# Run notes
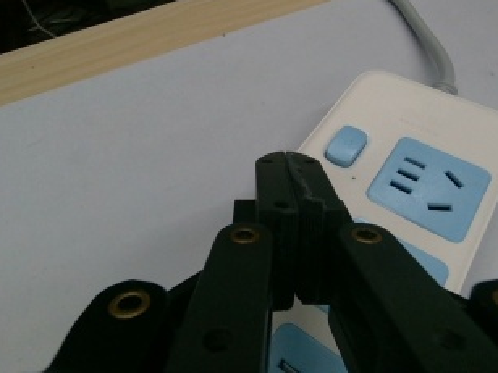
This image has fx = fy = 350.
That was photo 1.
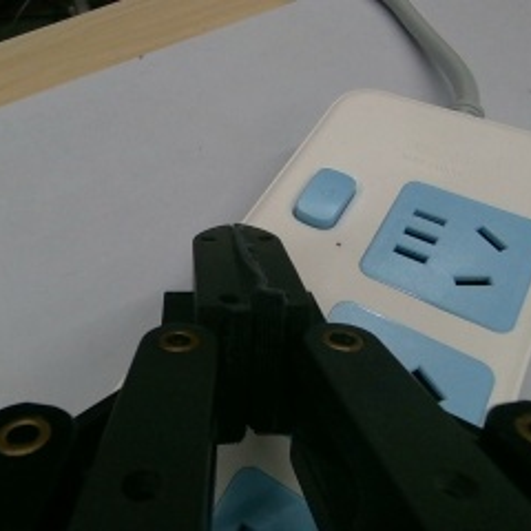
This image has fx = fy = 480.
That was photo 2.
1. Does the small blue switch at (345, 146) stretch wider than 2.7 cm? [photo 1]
No.
